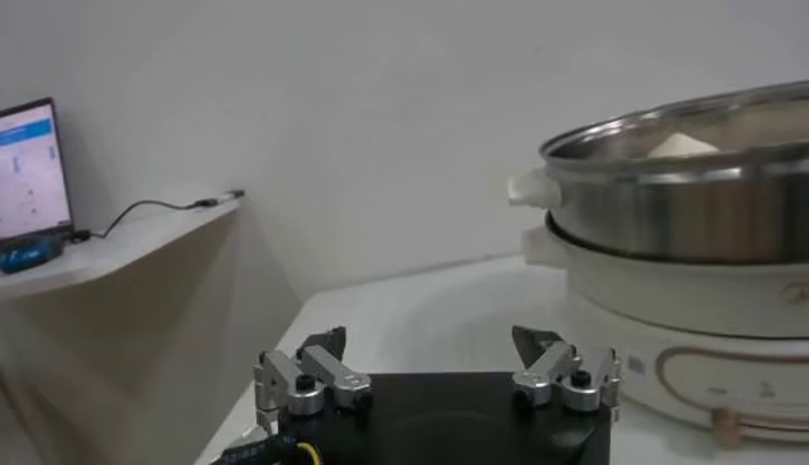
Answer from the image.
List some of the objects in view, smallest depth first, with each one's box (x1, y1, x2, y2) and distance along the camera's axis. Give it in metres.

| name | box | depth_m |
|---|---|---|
| stainless steel steamer pot | [509, 81, 809, 264] | 0.239 |
| white electric cooker | [523, 227, 809, 446] | 0.276 |
| blue computer mouse | [0, 235, 63, 274] | 0.503 |
| black usb cable | [68, 190, 245, 243] | 0.644 |

